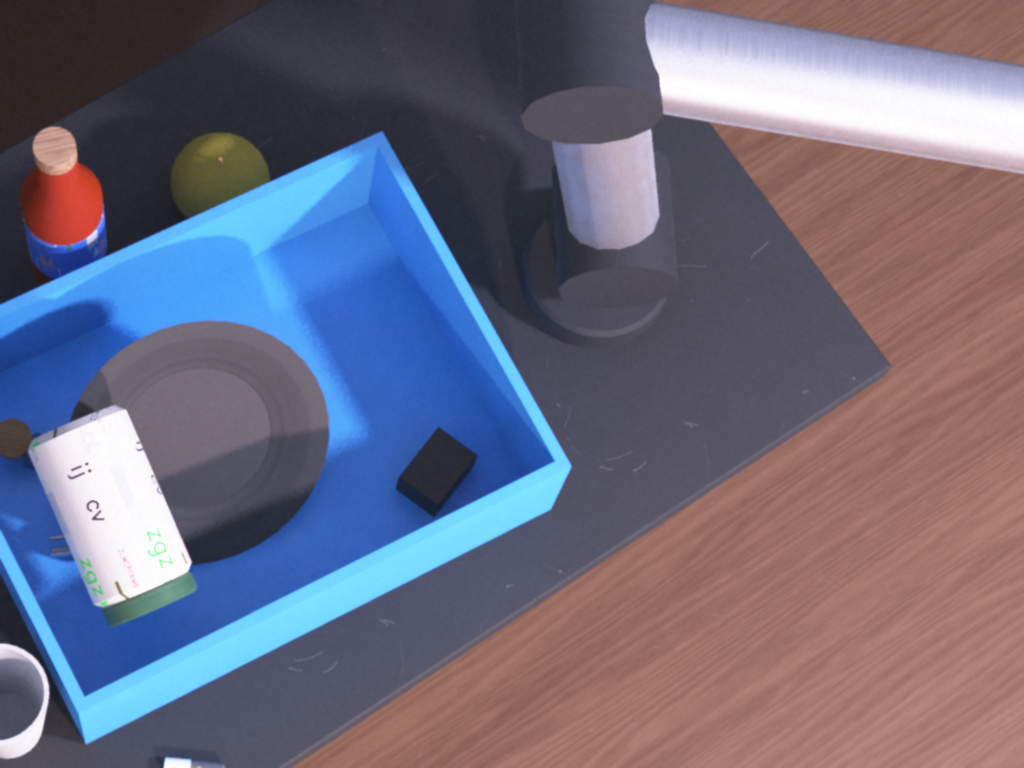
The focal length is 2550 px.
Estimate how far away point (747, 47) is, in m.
1.637
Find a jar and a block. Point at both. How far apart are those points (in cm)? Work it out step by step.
Jar: at (113, 515), depth: about 180.0 cm
Block: at (436, 472), depth: about 196.4 cm
Difference across the image: about 22.4 cm
Depth difference = 196.4 - 180.0 = 16.4 cm
Distance = sqrt(difference across the image^2 + depth difference^2) = sqrt(22.4^2 + 16.4^2) = 27.8 cm
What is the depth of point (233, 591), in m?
1.952
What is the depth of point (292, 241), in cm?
204.7
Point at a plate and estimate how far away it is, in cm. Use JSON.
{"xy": [220, 429], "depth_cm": 192.3}
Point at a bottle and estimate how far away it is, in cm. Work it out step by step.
Location: (61, 209)
Opposite edges: (22, 210), (101, 196)
Span in the image = sqrt((101 - 22)^2 + (210 - 196)^2) = 80 px
Physical span: about 5.8 cm
Distance from the camera = focal length * physical span / span in the image = 2550 * 5.8 / 80 = 184.9 cm
